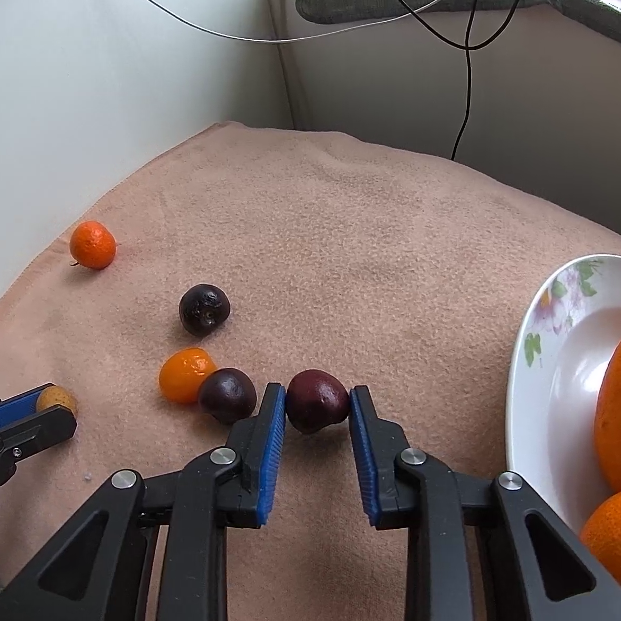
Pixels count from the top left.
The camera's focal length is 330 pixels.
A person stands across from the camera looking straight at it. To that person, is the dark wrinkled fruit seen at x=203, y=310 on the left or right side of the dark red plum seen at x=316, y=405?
right
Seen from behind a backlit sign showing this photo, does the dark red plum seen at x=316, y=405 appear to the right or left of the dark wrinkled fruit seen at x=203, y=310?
left
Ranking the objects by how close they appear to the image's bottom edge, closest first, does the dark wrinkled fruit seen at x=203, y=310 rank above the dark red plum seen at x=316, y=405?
no
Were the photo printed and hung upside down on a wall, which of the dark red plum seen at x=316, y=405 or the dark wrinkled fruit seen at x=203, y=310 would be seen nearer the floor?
the dark wrinkled fruit
